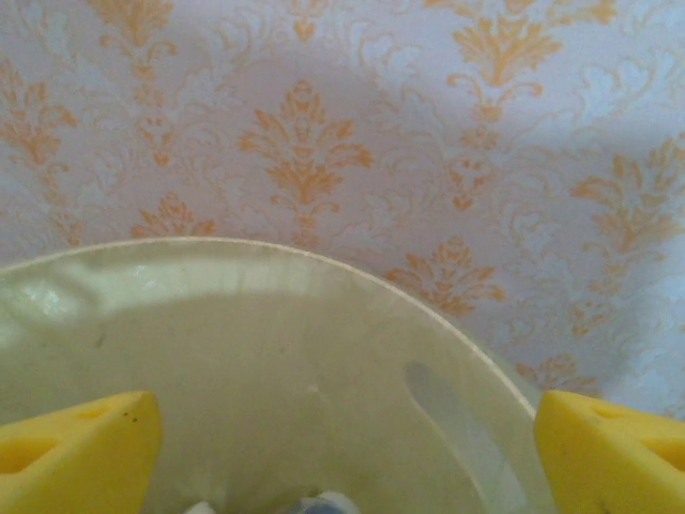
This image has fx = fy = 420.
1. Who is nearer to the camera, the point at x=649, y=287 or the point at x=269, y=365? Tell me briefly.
Pretty sure it's the point at x=649, y=287.
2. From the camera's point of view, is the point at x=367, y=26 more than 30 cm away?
No.
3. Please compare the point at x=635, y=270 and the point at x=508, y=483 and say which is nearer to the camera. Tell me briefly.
That's the point at x=508, y=483.
